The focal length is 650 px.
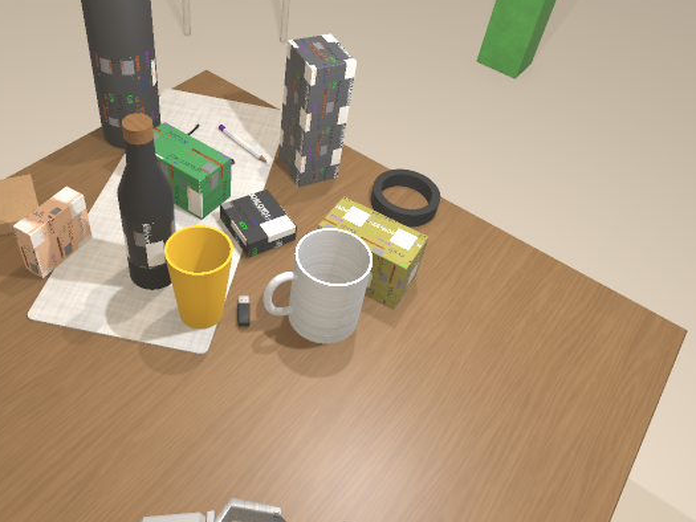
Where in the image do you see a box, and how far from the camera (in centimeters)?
[257, 223], 85.7 centimeters

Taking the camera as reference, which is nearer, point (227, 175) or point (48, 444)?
point (48, 444)

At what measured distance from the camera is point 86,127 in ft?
6.763

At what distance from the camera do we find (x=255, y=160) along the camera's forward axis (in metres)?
0.983

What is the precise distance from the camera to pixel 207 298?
0.716 m

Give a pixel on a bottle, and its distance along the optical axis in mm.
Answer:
(119, 35), 824 mm

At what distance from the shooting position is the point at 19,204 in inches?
32.76

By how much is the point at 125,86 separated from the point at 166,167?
13.7 centimetres

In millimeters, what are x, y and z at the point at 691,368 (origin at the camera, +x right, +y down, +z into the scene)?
(902, 284, 1751)

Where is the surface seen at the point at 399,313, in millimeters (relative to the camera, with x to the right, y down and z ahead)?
(65, 66, 828)

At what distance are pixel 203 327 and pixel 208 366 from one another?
0.051 metres

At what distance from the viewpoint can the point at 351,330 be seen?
0.790 m

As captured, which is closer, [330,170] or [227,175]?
[227,175]

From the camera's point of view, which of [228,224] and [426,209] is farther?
[426,209]

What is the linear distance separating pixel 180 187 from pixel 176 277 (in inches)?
8.42

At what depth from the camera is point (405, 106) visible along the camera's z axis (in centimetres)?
239.0

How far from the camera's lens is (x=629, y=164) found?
233.5 cm

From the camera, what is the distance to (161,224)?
0.720 meters

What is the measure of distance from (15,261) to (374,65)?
6.535 ft
